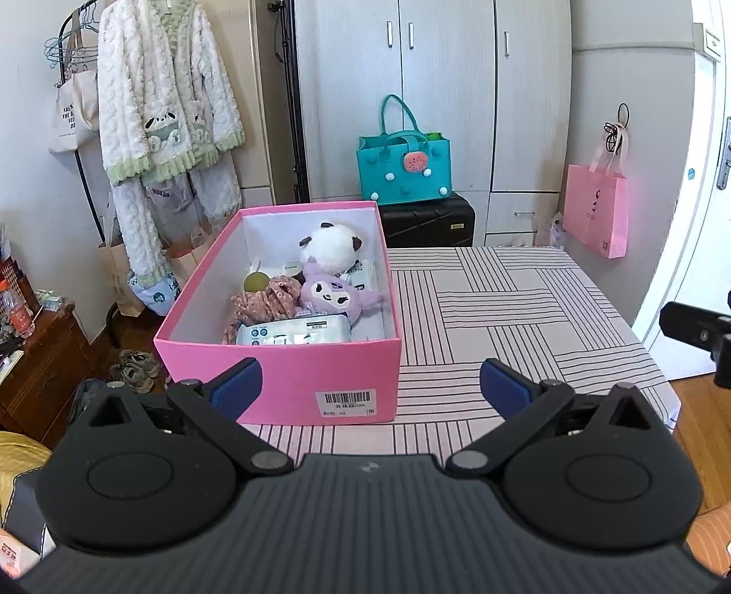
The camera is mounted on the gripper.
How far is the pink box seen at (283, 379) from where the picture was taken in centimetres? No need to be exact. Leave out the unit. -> 26
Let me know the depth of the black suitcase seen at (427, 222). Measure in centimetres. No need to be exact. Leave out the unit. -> 109
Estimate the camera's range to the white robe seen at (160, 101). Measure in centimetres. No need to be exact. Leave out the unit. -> 74
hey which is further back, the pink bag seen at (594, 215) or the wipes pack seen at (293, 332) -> pink bag
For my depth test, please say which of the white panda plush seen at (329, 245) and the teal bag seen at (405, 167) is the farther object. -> teal bag
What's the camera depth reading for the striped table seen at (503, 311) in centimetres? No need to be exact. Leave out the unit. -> 44
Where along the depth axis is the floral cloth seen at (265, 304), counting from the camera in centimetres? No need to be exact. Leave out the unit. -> 38
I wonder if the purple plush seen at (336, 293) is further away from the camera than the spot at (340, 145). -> No
